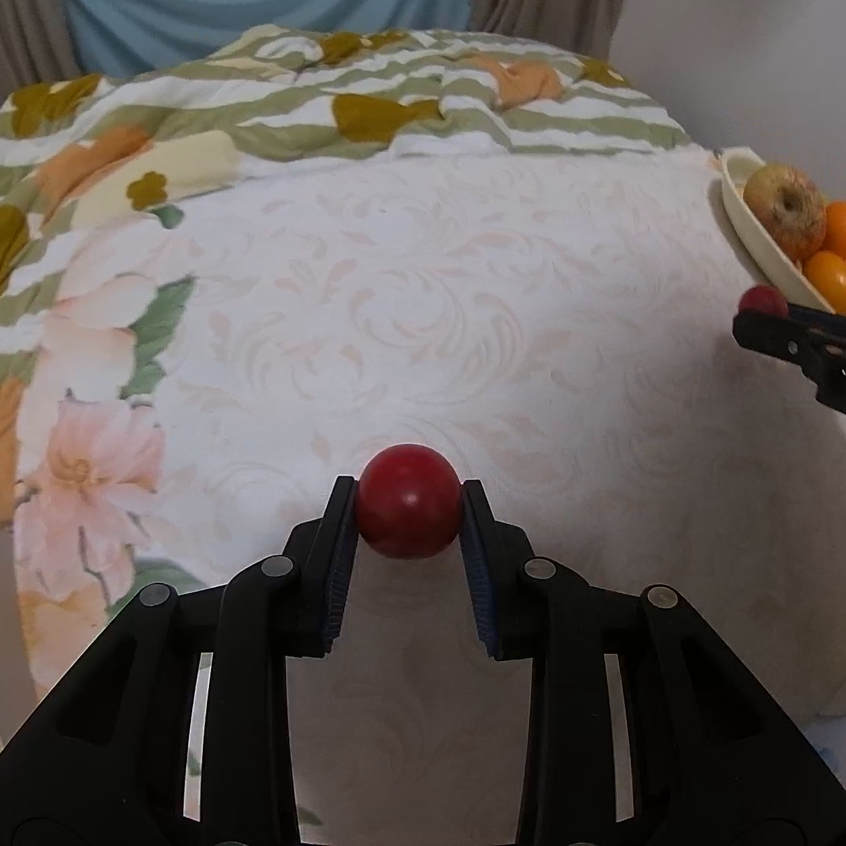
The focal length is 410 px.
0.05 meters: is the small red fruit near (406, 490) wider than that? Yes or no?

No.

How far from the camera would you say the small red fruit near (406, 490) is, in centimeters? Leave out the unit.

10.2

